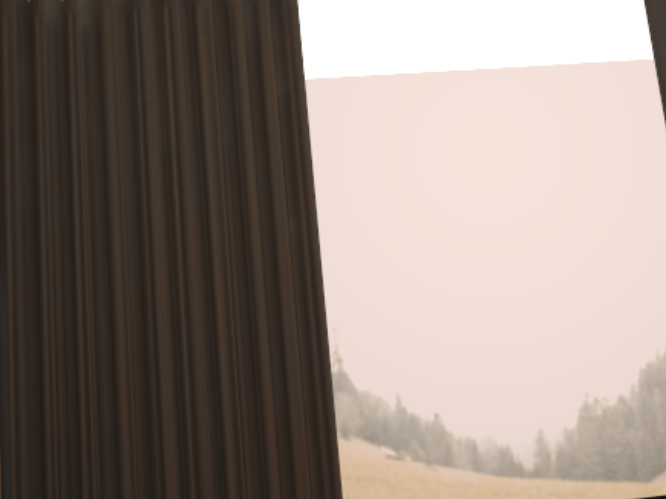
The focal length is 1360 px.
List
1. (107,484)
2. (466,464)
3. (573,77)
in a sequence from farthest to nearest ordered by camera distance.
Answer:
(573,77)
(466,464)
(107,484)

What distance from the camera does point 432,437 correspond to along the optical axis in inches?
252

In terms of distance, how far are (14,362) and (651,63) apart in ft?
11.5

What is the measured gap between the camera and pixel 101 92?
19.6 feet

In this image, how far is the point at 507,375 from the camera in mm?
6497

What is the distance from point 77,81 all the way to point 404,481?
2324 mm

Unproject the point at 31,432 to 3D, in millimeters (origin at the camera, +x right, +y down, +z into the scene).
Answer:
(-1190, 722, 5655)

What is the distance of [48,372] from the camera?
223 inches

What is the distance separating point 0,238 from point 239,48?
50.7 inches

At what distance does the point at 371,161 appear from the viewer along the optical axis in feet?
22.1

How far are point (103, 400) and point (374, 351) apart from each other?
139 cm

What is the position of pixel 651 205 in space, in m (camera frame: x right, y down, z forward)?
(1.61, -0.22, 6.75)

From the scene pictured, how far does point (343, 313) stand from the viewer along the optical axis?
6532 millimetres

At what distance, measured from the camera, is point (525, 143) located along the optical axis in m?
6.80

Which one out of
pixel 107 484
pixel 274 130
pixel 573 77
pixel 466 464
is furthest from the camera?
pixel 573 77

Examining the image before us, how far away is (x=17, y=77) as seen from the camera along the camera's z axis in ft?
19.8

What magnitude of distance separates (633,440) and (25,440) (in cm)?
277

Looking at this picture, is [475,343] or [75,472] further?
[475,343]

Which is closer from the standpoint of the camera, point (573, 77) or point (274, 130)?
point (274, 130)

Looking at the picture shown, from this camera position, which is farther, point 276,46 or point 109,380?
point 276,46

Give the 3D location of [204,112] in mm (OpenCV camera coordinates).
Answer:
(-555, -598, 5976)

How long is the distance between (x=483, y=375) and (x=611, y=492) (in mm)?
812

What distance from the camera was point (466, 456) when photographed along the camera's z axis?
21.0ft
